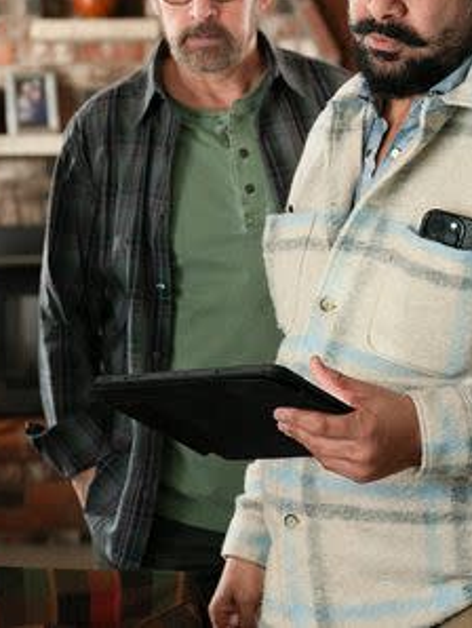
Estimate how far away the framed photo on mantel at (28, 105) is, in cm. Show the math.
Endpoints: (32, 68), (32, 133)
Actual size ≈ 24.1 cm
Size in pixels = 133 − 68 = 65 px
Focal length ≈ 1440 px
Distance from the camera = focal length × actual size ÷ size in pixels = 1440 × 24.1 ÷ 65 = 533.9 cm
